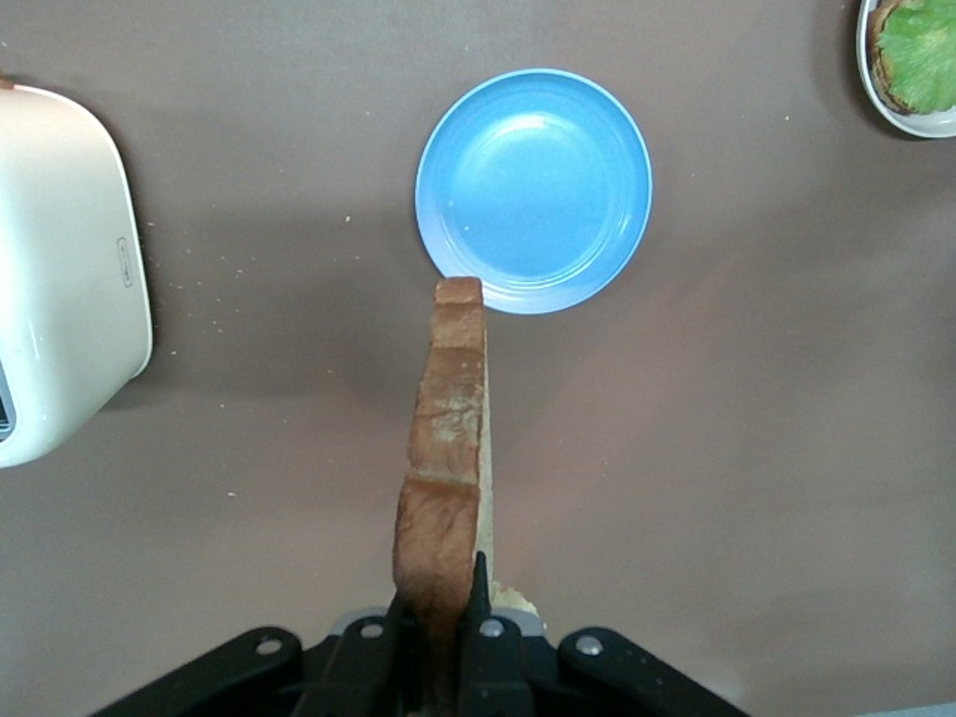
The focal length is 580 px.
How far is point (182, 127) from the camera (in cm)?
44.0
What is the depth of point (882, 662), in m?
0.843
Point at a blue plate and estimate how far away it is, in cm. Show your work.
Location: (532, 187)
Edges: (439, 123), (630, 256)
Size in the image = sqrt((630 - 439)^2 + (256 - 123)^2) = 233 px
Real size ≈ 19.7 cm
Distance from the camera = focal length * real size / size in the image = 580 * 19.7 / 233 = 49.0 cm
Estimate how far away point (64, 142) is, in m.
0.372
